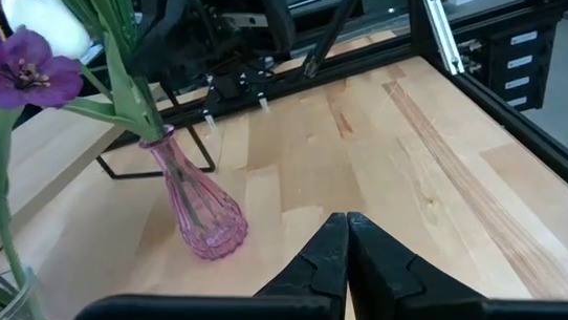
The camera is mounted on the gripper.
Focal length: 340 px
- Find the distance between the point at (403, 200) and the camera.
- 35.2 centimetres
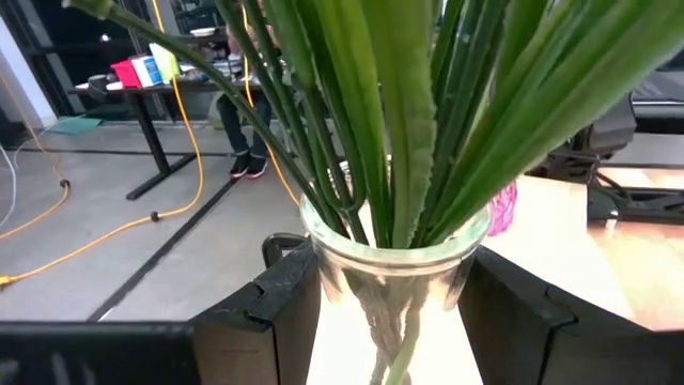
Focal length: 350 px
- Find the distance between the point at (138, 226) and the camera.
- 207.6 centimetres
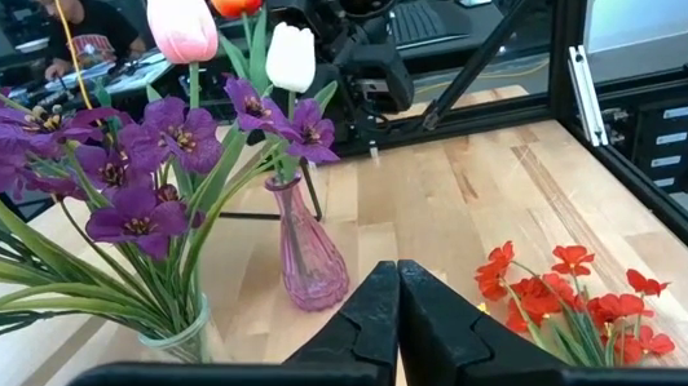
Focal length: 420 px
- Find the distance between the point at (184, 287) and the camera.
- 23.6 centimetres
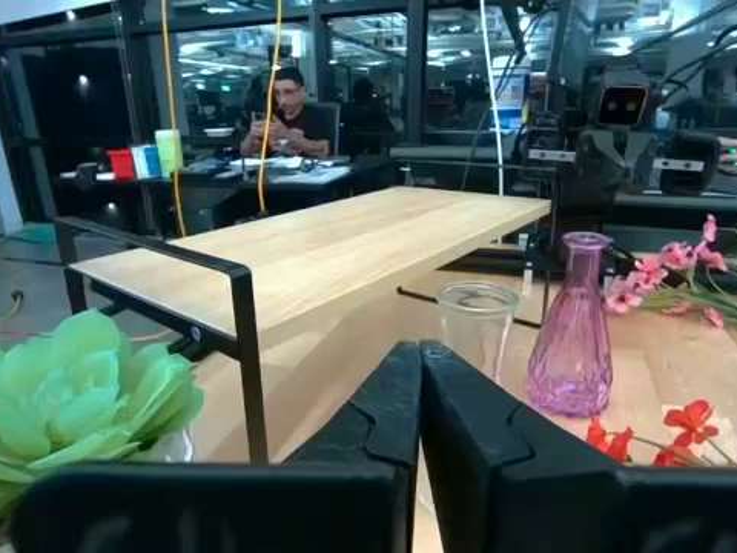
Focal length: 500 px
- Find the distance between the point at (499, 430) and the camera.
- 6.6 centimetres
